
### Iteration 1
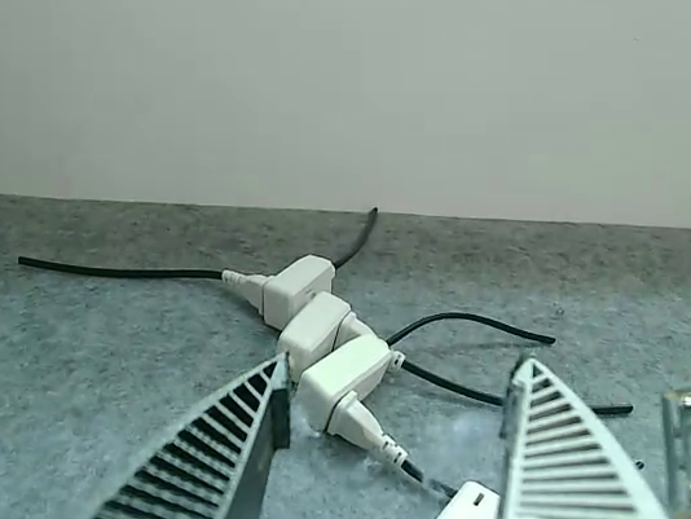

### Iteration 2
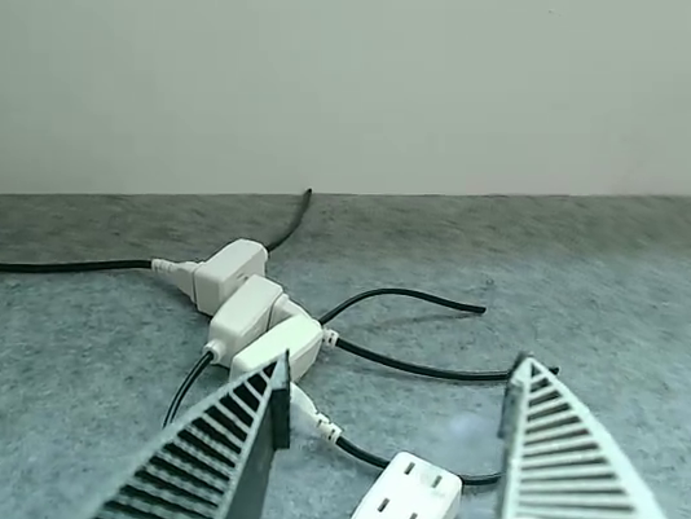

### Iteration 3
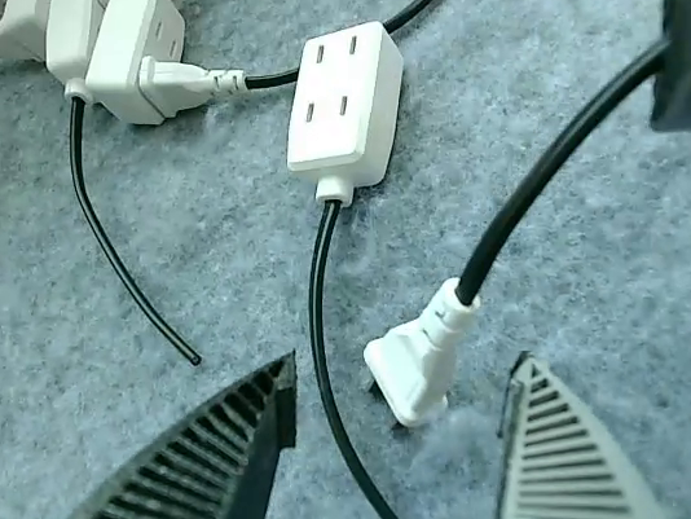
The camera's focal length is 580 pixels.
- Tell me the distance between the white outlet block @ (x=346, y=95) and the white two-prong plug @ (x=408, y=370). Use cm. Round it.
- roughly 9 cm
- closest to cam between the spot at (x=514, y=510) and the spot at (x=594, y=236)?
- The spot at (x=514, y=510) is the nearer one.
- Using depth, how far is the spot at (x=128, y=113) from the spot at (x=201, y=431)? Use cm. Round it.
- They're about 17 cm apart.
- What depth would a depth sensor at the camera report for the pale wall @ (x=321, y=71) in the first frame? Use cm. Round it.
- Somewhere near 43 cm.
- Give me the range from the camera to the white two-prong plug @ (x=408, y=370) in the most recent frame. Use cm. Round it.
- That's 14 cm.
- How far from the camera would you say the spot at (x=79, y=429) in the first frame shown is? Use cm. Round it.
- Maybe 26 cm.
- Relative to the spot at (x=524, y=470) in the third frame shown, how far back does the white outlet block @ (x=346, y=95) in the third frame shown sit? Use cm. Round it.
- It's 9 cm farther away.
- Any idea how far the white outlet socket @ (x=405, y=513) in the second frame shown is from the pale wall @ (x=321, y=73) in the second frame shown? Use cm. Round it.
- Best guess: 32 cm.
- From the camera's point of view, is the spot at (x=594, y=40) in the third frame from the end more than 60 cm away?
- no
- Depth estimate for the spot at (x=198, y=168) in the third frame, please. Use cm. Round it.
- Maybe 22 cm.
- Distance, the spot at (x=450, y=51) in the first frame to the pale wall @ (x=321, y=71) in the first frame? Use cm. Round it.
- Estimated: 10 cm.
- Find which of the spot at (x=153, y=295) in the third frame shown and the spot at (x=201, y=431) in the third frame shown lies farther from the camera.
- My answer is the spot at (x=153, y=295) in the third frame shown.
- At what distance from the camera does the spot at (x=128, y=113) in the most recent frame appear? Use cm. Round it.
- 23 cm.
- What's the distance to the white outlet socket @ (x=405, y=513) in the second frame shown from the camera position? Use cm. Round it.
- 22 cm, roughly.
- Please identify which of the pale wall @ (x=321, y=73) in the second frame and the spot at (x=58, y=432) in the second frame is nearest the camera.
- The spot at (x=58, y=432) in the second frame.
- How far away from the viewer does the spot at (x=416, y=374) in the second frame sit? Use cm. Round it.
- Its depth is about 32 cm.
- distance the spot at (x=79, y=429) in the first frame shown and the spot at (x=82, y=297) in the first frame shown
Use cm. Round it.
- roughly 11 cm
